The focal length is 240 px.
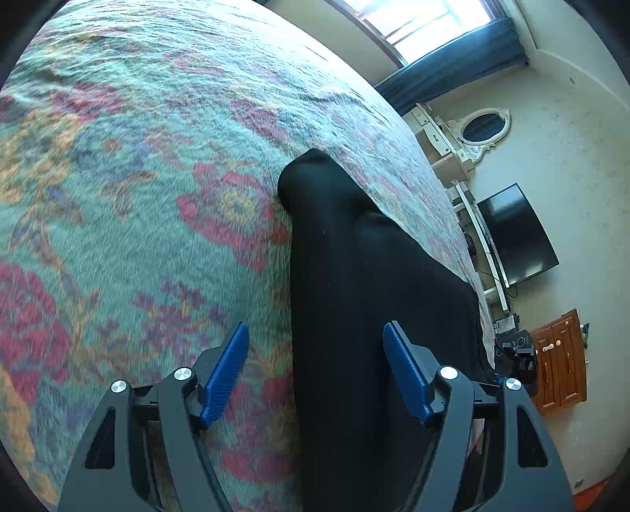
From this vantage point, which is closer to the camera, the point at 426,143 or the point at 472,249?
the point at 472,249

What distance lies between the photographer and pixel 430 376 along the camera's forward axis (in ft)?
0.239

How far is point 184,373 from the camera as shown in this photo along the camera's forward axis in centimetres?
6.5

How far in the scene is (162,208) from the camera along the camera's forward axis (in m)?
0.095

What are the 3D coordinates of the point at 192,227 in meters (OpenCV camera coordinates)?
(-0.058, -0.017, 0.104)

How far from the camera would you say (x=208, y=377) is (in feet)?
0.220

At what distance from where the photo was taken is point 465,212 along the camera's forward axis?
6.064 ft

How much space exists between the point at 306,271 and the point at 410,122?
3.120m

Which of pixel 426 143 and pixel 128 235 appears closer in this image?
pixel 128 235

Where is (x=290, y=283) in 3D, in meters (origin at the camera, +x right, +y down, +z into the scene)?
(-0.013, 0.011, 0.126)

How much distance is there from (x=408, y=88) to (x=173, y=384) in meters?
3.311

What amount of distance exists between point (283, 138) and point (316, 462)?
238mm

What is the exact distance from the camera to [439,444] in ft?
0.139

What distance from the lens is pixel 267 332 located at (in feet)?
0.357

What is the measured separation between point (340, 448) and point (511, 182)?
2.670m

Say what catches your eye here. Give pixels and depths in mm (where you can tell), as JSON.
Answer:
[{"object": "black knit pants", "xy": [354, 276], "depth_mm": 131}, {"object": "oval white-framed mirror", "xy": [483, 127]}, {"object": "flat black TV", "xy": [516, 236], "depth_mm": 1411}]

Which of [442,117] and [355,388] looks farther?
[442,117]

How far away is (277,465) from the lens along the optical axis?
0.077m
